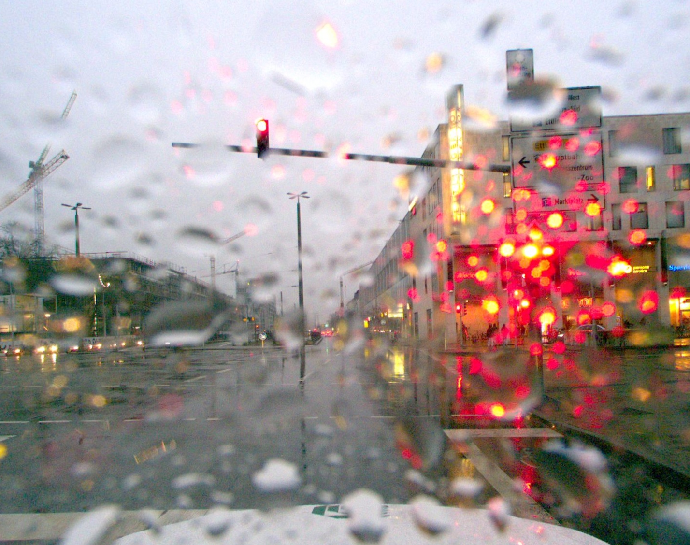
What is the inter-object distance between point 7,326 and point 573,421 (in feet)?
257

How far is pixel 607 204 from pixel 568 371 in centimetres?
535

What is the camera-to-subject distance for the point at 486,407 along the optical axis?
28.1ft

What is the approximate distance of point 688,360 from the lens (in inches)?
615

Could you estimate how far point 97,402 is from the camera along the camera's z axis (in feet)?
31.2

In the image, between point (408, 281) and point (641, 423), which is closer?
point (641, 423)

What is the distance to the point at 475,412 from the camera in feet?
26.0

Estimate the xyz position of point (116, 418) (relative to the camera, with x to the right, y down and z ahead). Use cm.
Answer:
(-399, 253, 797)

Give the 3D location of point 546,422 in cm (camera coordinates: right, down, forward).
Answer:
(312, 228, 701)

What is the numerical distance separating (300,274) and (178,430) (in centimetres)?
3944

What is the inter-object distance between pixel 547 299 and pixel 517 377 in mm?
44565

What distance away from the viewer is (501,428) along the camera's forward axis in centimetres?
679

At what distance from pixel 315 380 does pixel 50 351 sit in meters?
53.2

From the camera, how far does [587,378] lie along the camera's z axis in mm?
11996

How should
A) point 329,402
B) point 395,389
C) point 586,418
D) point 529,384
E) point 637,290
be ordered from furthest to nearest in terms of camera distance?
1. point 395,389
2. point 637,290
3. point 529,384
4. point 329,402
5. point 586,418

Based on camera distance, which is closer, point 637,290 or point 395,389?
point 637,290

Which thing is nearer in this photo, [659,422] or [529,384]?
[659,422]

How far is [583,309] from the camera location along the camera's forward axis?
49982 millimetres

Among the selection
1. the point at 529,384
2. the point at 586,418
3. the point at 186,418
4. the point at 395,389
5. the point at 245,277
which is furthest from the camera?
the point at 395,389

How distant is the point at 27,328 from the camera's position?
68.4 metres

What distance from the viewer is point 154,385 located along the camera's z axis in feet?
41.2

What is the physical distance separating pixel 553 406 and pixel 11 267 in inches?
3434

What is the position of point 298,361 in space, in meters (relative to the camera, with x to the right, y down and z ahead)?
(-4.40, 8.46, 44.09)
